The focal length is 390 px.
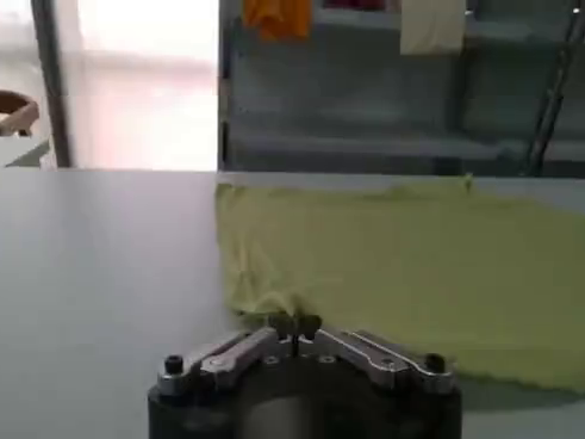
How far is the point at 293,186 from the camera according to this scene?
0.620m

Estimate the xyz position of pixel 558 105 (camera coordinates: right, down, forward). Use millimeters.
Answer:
(774, -332, 1196)

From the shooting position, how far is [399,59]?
152.7 cm

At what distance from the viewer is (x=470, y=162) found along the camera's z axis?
1591 mm

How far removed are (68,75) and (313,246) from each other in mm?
1582

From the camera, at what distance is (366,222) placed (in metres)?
0.514

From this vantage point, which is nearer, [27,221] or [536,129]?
[27,221]

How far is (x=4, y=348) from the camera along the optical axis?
10.22 inches

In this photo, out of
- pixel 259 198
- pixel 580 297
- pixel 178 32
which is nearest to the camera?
pixel 580 297

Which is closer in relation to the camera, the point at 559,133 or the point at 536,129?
the point at 536,129

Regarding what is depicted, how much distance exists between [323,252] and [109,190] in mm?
323

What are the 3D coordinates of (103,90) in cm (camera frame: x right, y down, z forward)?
(-78.9, -53.7, 158.7)

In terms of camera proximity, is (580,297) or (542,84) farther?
(542,84)

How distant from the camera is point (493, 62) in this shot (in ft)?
4.899

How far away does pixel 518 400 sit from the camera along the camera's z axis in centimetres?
26.7

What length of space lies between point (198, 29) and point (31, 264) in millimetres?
1425

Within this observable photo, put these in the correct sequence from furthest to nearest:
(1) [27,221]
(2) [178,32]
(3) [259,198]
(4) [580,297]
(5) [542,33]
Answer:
(2) [178,32], (5) [542,33], (3) [259,198], (1) [27,221], (4) [580,297]

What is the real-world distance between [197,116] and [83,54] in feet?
1.650

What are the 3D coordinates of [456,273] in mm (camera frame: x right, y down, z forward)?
(167, 55, 411)

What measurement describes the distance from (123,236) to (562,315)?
0.434 m

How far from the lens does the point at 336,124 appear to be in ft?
4.676

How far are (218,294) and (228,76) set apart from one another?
1.255m

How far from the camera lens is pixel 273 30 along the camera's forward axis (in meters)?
1.068
